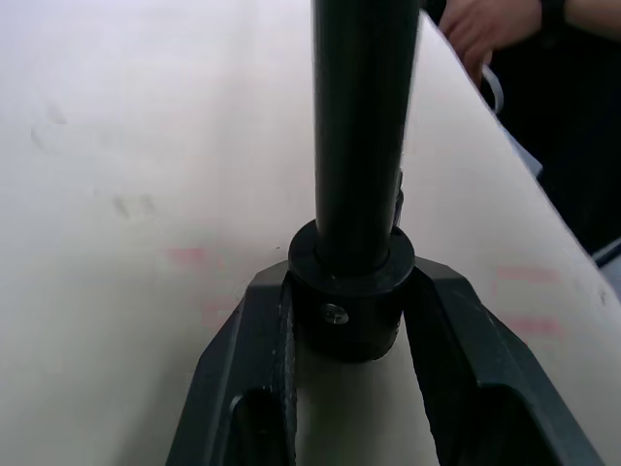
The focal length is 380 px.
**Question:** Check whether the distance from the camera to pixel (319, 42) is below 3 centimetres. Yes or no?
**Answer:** no

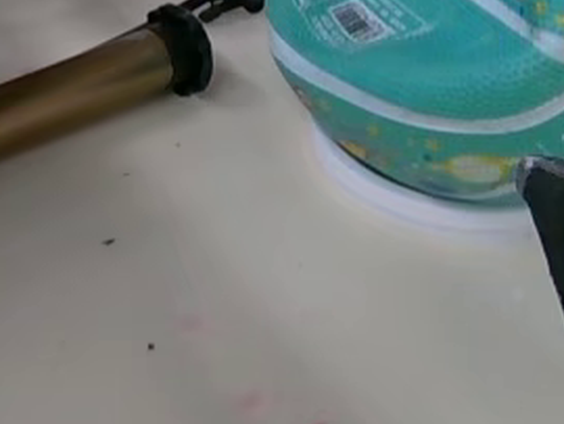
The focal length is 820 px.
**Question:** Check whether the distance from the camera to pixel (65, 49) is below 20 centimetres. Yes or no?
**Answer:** no

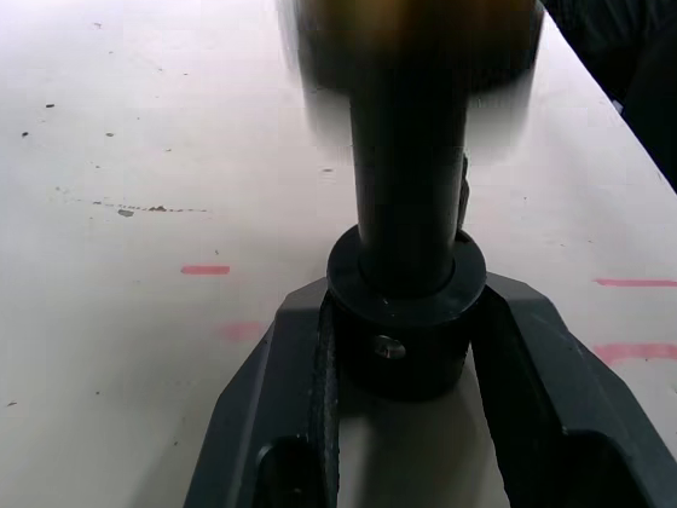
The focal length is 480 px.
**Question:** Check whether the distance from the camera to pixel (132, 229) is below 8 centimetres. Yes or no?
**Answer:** no

